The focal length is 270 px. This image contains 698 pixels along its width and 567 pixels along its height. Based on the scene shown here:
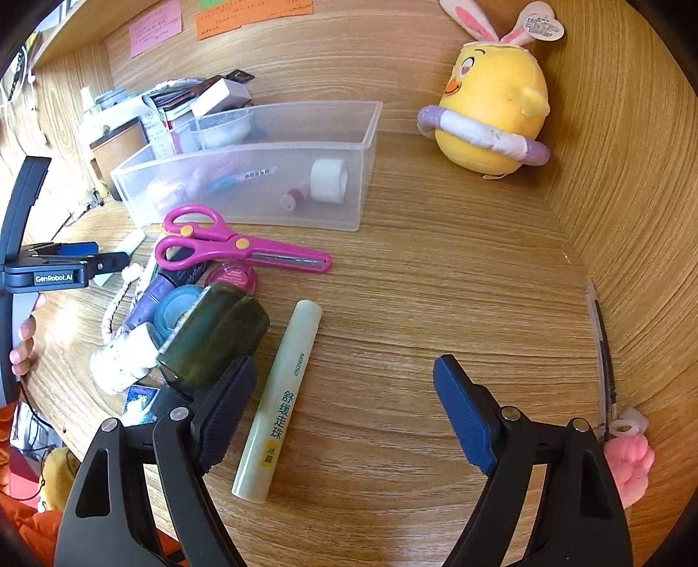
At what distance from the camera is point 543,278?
0.17m

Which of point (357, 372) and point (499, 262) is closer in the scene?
point (357, 372)

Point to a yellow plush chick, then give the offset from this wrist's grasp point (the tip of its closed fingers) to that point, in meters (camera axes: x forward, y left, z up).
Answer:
[493, 96], offset (0.052, -0.144, 0.224)

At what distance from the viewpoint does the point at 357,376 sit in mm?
134

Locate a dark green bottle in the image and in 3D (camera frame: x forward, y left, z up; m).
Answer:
(218,336), at (0.109, 0.055, -0.020)

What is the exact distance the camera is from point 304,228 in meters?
0.21

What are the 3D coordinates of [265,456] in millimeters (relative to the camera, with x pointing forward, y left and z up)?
(94, 33, -69)

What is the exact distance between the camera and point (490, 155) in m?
0.22

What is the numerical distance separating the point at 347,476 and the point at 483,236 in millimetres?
202

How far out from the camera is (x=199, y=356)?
0.10 meters

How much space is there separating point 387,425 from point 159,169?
0.836ft

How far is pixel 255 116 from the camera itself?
27.3 cm

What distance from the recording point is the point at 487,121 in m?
0.20

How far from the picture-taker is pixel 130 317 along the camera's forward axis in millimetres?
136

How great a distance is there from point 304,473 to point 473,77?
1.131 feet

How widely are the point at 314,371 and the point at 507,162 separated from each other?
0.27 metres

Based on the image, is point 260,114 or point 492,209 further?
point 260,114

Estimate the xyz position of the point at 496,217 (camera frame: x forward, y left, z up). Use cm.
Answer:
(22.1, -14.6, 6.9)

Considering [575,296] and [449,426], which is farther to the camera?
[575,296]

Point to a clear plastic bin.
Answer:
[367, 144]

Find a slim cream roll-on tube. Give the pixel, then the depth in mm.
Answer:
(279,397), 112 mm
